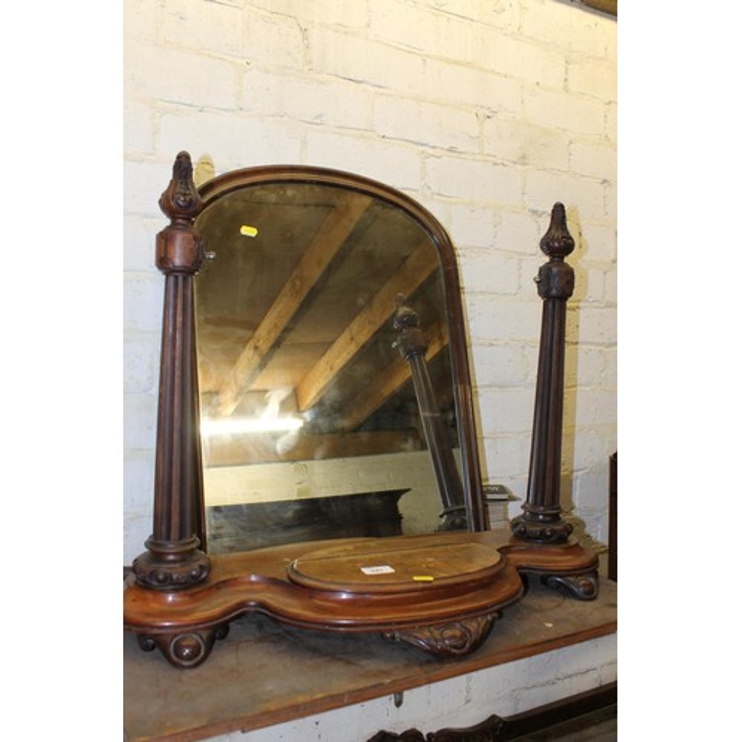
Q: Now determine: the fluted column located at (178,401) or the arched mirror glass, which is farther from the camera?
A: The arched mirror glass.
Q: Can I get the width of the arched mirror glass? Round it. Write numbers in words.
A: Forty-six centimetres.
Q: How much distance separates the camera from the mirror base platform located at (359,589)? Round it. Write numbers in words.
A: One hundred fifty-eight centimetres.
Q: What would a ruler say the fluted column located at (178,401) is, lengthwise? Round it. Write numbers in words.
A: Sixty-two centimetres.
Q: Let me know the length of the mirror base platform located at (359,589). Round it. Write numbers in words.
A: Sixty-eight centimetres.
